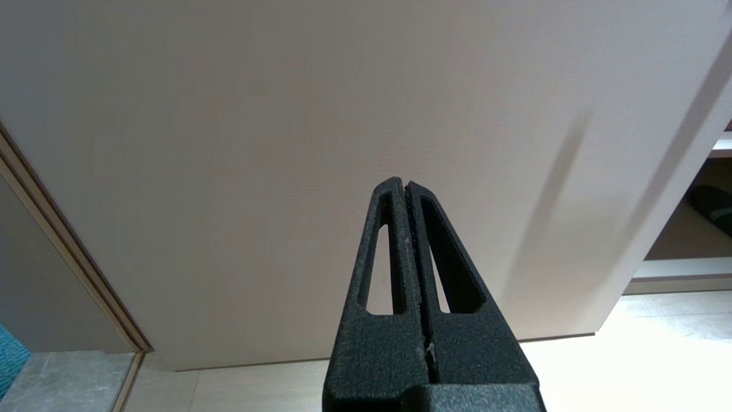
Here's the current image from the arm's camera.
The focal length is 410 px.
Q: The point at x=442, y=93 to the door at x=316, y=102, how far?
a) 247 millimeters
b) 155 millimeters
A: b
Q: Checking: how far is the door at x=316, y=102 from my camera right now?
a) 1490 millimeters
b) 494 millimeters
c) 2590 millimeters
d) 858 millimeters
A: b
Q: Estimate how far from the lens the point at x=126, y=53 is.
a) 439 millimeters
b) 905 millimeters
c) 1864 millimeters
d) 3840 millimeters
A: a
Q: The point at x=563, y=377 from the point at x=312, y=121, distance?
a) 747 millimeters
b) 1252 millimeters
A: a
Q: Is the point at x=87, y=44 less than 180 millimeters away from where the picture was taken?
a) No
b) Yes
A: a
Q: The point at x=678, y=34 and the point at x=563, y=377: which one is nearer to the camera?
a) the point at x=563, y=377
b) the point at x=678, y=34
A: b
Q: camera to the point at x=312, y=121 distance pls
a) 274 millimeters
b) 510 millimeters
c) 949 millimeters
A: b
